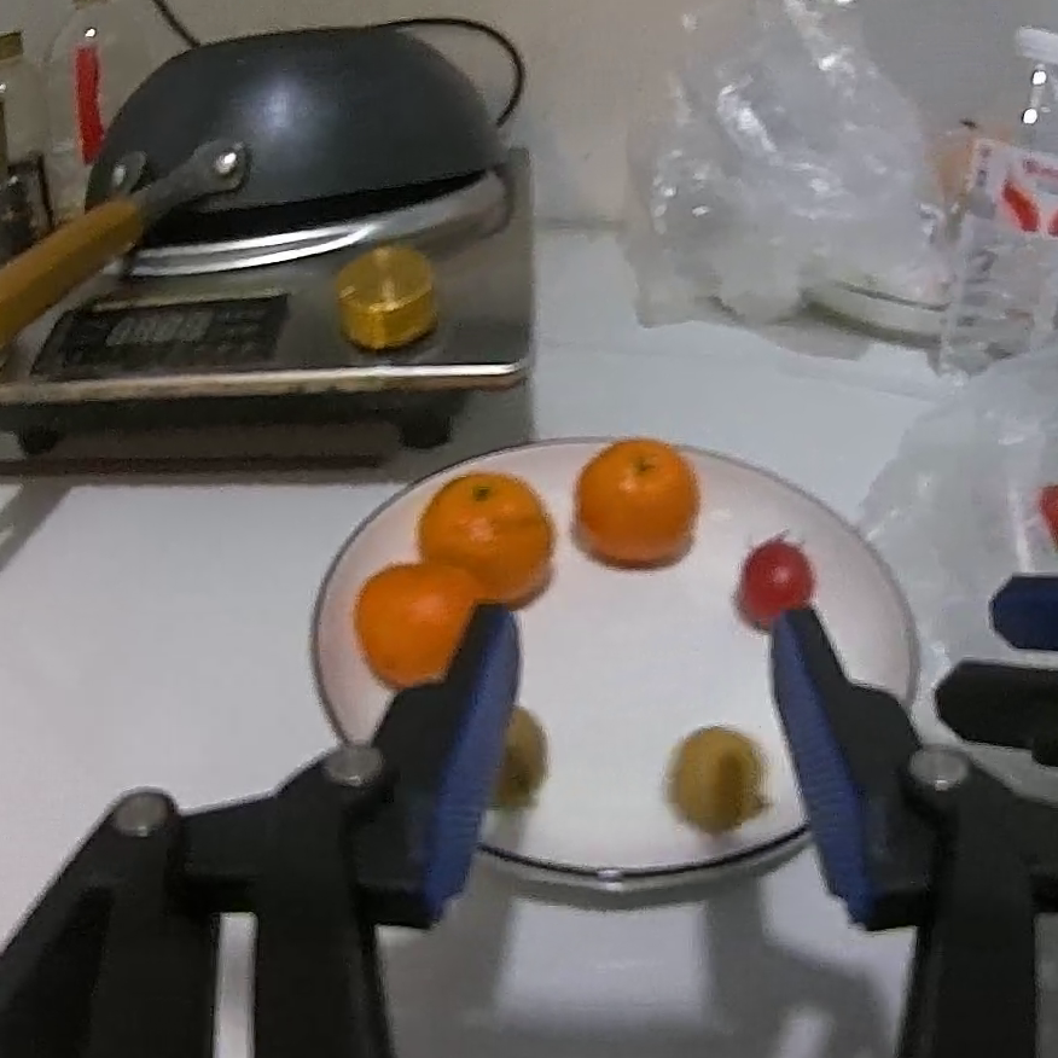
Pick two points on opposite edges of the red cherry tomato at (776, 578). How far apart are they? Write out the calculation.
Physical size: about 2.7 cm
Endpoints: (736, 602), (809, 560)
Size in pixels = sqrt((809 - 736)^2 + (602 - 560)^2) = 84 px
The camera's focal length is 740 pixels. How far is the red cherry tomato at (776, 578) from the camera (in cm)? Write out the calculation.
Depth = focal length * physical size / size in pixels = 740 * 2.7 / 84 = 23.8 cm
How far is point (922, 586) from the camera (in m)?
0.244
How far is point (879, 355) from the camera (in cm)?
46.0
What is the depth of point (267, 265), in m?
0.309
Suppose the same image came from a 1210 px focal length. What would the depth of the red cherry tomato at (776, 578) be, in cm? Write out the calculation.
Depth = focal length * physical size / size in pixels = 1210 * 2.7 / 84 = 38.9 cm
